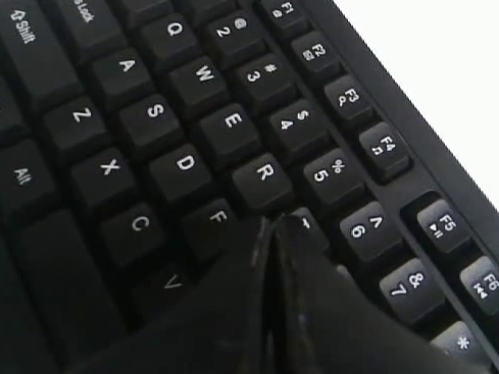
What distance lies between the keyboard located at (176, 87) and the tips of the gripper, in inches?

2.6 inches.

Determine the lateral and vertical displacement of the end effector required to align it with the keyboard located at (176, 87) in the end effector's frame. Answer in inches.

Left: 1.1 inches, then up: 1.4 inches.

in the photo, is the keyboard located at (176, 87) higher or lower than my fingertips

Higher.

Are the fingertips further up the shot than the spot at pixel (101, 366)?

Yes.

